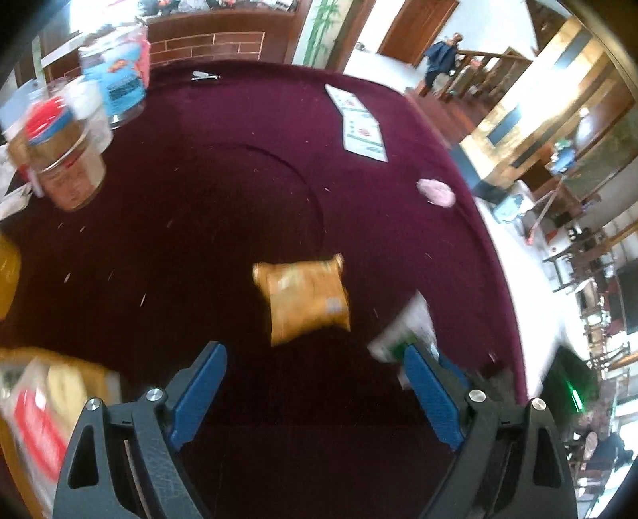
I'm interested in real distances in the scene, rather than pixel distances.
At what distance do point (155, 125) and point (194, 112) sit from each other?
65mm

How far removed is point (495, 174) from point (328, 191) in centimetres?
205.8

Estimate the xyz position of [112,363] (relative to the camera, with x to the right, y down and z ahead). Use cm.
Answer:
(-18.3, 8.0, 15.4)

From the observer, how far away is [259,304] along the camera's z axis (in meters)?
0.22

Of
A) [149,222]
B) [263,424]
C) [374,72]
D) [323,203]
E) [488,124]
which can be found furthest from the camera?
[374,72]

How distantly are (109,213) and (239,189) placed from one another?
0.526ft

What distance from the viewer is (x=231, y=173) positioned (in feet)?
0.85

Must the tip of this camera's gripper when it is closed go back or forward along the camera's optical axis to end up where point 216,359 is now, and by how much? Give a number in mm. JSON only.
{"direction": "back", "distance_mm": 29}

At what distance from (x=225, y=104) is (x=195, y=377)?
15.71 inches

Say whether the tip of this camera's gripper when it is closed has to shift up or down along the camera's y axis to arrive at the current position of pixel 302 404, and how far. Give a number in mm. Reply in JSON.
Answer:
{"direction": "down", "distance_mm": 78}

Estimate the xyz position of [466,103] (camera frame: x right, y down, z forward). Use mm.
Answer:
(1888, -2130, 2046)

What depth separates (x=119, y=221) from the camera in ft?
0.66

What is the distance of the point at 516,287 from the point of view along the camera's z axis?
1527 mm

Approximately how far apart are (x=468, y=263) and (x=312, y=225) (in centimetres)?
24.4

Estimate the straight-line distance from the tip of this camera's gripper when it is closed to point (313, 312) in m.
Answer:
0.07

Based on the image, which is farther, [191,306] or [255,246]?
[255,246]

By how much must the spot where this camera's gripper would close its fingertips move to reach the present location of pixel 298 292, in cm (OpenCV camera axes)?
(-1.4, -2.1, 7.1)

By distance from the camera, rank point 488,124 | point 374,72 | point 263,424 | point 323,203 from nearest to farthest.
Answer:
point 263,424, point 323,203, point 488,124, point 374,72

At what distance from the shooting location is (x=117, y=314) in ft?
0.56

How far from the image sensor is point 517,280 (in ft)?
5.16

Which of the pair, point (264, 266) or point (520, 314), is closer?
point (264, 266)

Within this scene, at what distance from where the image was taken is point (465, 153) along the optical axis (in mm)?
1661

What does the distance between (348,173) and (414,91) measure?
3146 millimetres

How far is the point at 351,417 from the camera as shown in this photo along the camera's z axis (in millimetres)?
200

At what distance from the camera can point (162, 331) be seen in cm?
18.2

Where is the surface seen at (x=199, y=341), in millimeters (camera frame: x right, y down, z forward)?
(-99, 57, 189)
